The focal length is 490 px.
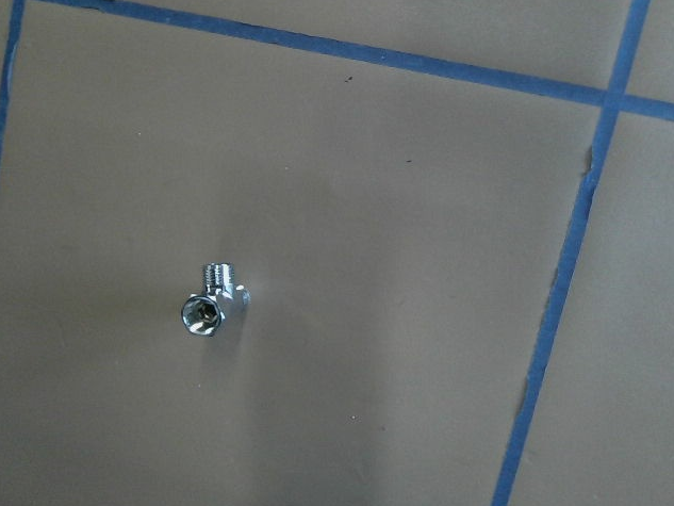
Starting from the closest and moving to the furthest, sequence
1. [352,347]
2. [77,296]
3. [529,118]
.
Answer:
[529,118] < [352,347] < [77,296]

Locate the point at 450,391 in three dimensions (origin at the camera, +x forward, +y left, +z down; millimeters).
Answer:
(324, -75, 91)

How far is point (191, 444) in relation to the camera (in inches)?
13.95

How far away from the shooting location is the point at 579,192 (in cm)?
30.2

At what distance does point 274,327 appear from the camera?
1.109 ft

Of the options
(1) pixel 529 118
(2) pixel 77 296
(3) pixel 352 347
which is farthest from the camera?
(2) pixel 77 296

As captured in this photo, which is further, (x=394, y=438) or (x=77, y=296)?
(x=77, y=296)

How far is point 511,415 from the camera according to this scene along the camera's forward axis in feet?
1.05

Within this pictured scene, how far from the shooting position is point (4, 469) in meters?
0.38

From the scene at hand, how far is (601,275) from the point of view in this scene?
1.000 ft

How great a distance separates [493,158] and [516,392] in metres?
0.15

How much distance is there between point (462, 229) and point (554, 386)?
0.381 feet

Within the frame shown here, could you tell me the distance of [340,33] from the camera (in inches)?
12.37

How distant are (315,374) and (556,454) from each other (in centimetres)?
16.5

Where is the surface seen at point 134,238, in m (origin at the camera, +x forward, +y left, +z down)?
(0.346, 0.142, -0.010)

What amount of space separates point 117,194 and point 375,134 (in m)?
0.18

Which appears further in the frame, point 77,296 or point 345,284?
point 77,296

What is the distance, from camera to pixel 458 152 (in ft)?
1.02

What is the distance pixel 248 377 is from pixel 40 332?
0.16 metres

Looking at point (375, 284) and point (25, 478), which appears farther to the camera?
point (25, 478)

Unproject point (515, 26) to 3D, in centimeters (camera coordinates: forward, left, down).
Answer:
(29.9, -10.9, -13.8)

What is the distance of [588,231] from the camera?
11.95 inches

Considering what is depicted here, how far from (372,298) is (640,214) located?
172 mm
